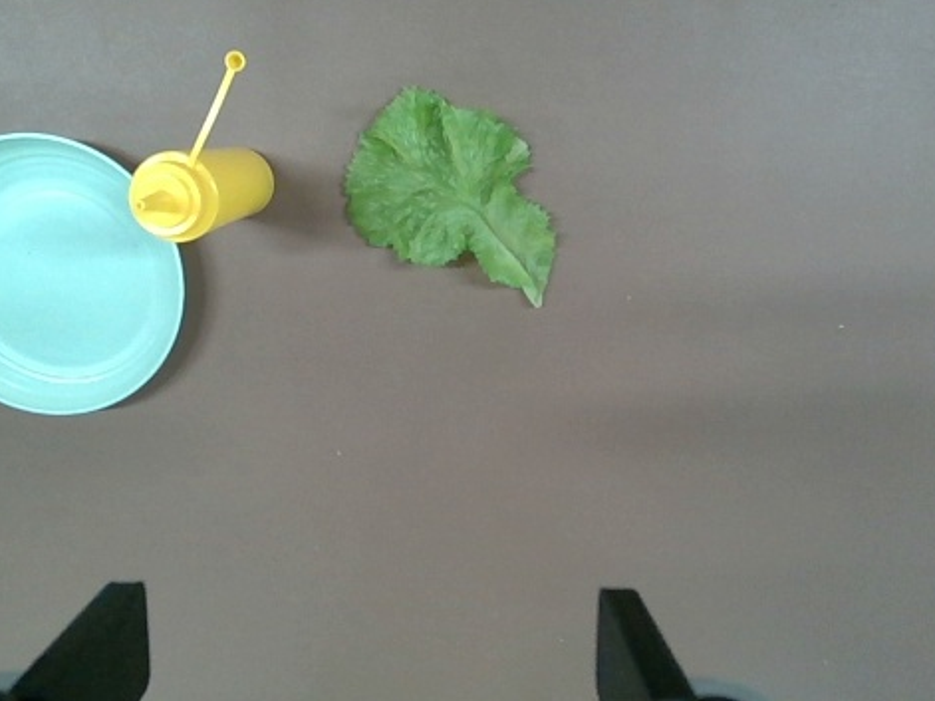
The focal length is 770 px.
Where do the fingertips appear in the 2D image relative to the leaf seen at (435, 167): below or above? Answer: below
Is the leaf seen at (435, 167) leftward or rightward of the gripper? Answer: right
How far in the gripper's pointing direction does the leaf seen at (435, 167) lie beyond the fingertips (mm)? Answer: 378 mm
